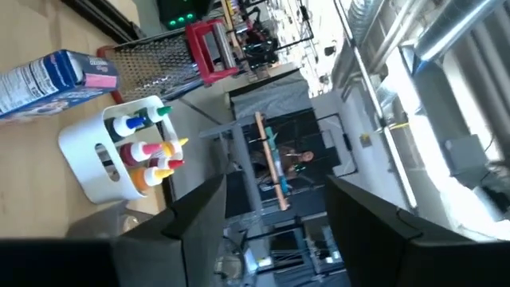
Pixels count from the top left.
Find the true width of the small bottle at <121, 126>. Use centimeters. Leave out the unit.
2.6
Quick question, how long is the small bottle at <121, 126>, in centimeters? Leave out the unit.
4.4
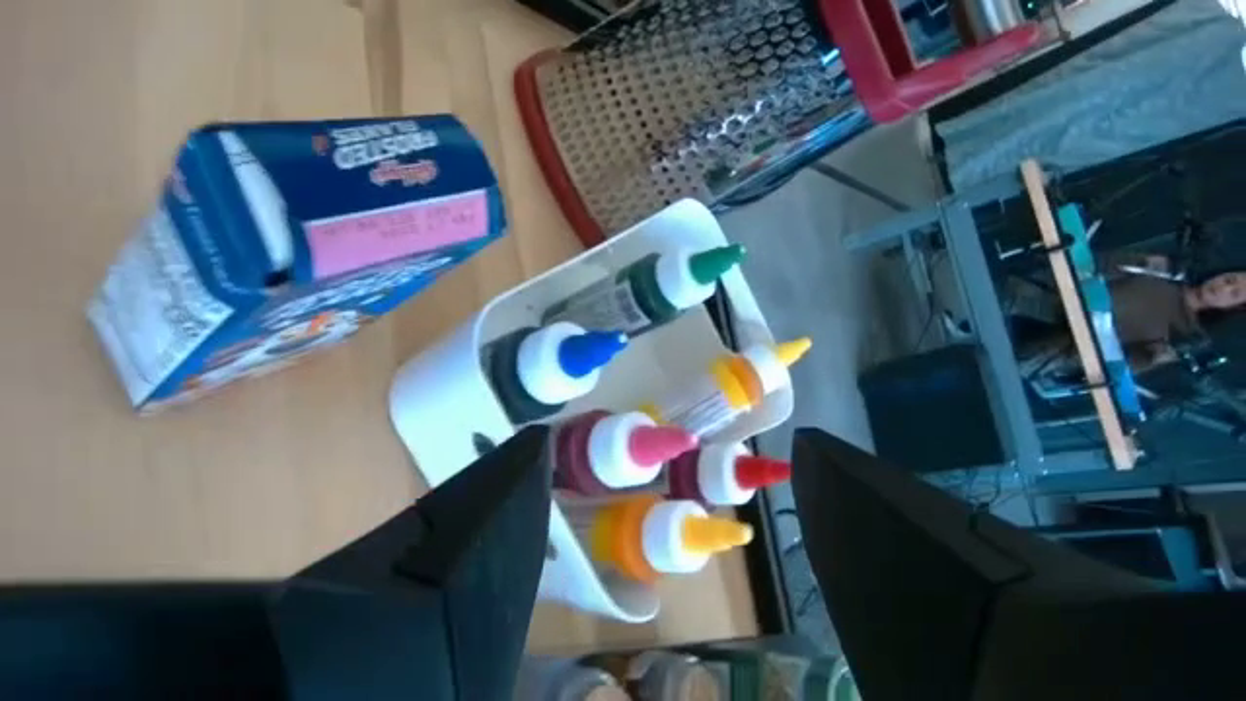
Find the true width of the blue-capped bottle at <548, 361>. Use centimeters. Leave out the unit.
2.8
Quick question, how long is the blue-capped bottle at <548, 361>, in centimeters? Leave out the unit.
5.0
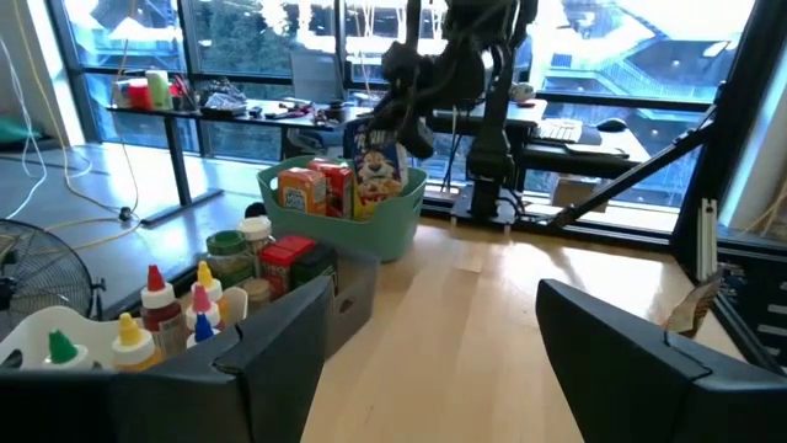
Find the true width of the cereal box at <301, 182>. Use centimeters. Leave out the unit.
7.9
